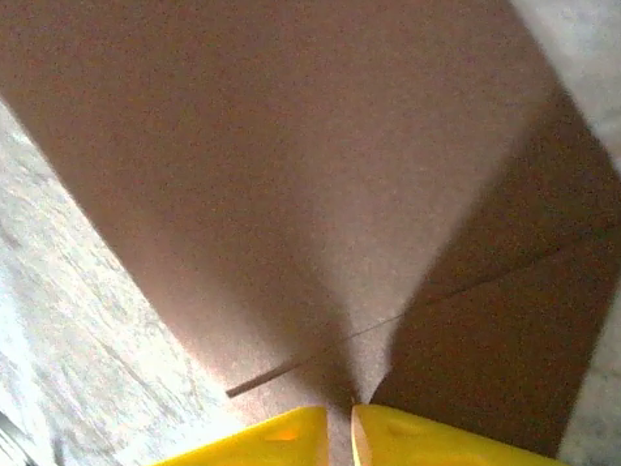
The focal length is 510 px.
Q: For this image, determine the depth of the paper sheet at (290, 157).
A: 80mm
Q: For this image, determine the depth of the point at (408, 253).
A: 71mm
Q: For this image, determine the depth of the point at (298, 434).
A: 78mm
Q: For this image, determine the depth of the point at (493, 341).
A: 66mm
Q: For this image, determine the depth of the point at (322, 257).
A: 83mm
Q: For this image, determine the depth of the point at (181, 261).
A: 118mm
